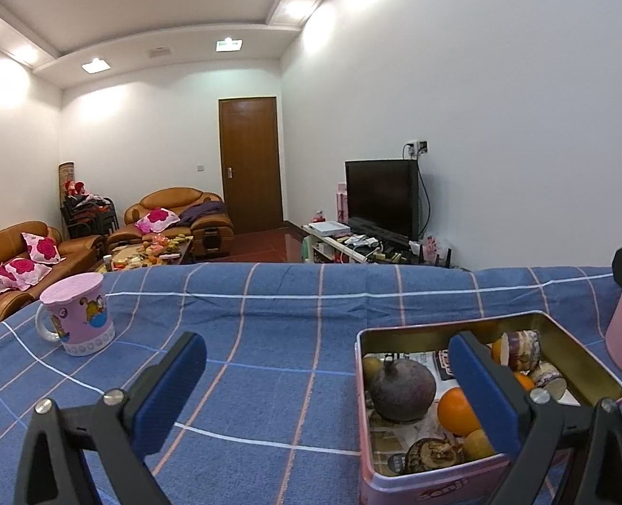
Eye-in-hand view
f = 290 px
The pink cartoon mug near (x=80, y=316) vs the brown wrinkled fruit near (x=432, y=455), which is nearer the lens?
brown wrinkled fruit

How far does the dark purple round fruit near (x=399, y=388) lie from the point of view of this shot (centimetres)? No need to be exact.
18

What's the z-distance of point (x=411, y=153) from the camera (centimetres)? No need to be exact.
160

In this picture, how far from the camera is point (x=270, y=34) (centimetres)? No need to be exact.
307

For this image, determine the depth of point (x=225, y=85). (in centimetres) No need to be exact.
381

By how much does the camera's distance to point (x=248, y=184) exceed its distance to point (x=142, y=404) (centimetres)? No need to be exact.
426

Which has the larger depth value, point (x=289, y=23) or point (x=449, y=466)?
point (x=289, y=23)

